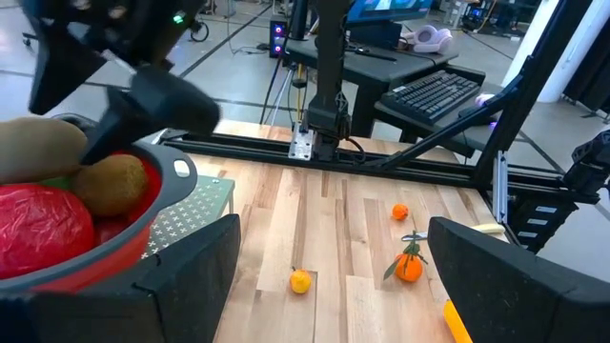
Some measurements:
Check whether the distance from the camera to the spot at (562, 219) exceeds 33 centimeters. yes
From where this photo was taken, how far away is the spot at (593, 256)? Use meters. Estimated at 1.795 meters.
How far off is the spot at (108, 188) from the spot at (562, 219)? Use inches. Best guess: 36.3 inches.
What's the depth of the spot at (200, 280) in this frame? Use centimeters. Around 7.5 centimeters.
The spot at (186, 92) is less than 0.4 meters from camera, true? yes
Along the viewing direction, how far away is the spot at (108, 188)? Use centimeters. 27.0 centimeters from the camera.
